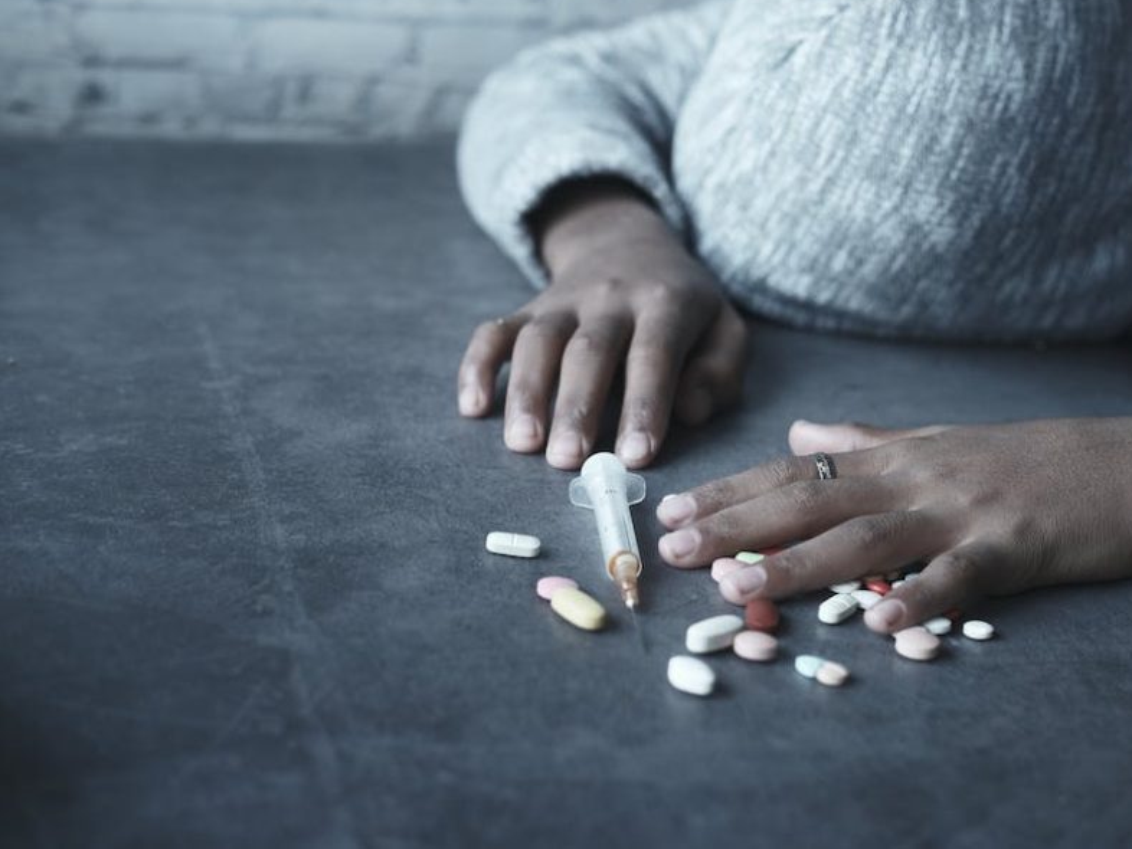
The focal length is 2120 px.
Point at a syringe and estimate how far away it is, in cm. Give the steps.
Position in the image: (614, 518)
Opposite edges: (599, 452), (634, 610)
Size in the image = sqrt((634 - 599)^2 + (610 - 452)^2) = 162 px
Real size ≈ 5.5 cm
Depth = focal length * real size / size in the image = 2120 * 5.5 / 162 = 72.0 cm
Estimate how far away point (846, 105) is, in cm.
84.7
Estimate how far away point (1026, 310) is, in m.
0.889
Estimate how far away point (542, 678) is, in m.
0.639
